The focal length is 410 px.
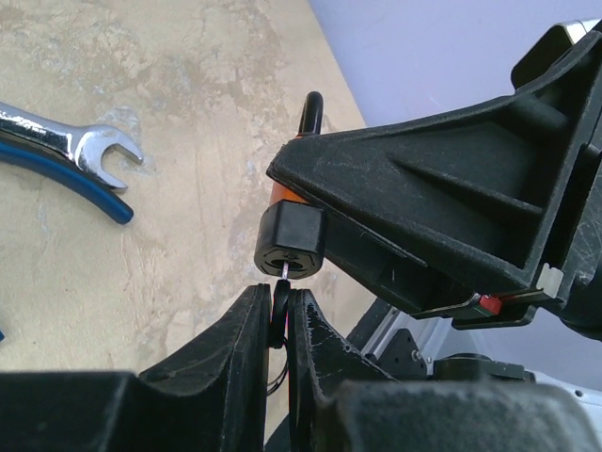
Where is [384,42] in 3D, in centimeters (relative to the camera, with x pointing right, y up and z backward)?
(11.7, 25.8, -57.0)

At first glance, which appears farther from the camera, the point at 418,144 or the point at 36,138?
the point at 36,138

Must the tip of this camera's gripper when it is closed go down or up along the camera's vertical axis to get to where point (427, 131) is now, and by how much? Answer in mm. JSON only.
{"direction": "up", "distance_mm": 57}

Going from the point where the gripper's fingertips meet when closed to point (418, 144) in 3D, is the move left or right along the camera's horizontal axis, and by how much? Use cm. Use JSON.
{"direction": "right", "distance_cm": 4.6}

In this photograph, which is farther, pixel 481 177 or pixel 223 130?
pixel 223 130

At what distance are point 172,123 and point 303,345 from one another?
0.298m

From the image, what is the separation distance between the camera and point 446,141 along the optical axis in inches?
5.29

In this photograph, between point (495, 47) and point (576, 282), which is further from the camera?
point (495, 47)

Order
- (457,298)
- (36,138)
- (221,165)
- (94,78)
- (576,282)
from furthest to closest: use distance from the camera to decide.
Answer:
(221,165) → (94,78) → (36,138) → (457,298) → (576,282)

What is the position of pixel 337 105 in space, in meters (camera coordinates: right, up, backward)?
(0.048, 0.159, -0.538)

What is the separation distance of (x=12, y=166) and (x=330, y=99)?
37.6 centimetres

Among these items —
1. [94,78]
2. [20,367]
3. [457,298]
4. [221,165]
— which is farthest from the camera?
[221,165]

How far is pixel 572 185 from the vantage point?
0.135m

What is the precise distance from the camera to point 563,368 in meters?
0.611

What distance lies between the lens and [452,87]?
0.543m

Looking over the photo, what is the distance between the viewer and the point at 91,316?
26.0 cm

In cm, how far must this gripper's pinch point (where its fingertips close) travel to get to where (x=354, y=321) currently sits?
32.3

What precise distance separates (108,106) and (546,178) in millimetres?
294

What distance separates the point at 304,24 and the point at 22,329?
1.538 ft

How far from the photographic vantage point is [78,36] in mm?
300

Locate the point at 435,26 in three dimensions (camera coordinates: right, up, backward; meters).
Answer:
(0.175, 0.260, -0.526)

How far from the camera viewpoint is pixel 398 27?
55.2cm

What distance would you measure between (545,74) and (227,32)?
0.355 m

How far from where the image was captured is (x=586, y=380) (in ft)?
1.961

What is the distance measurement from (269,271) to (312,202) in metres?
0.030

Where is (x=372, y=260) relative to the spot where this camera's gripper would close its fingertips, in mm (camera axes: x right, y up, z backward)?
(39, 11, -28)

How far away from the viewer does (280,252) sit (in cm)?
12.9
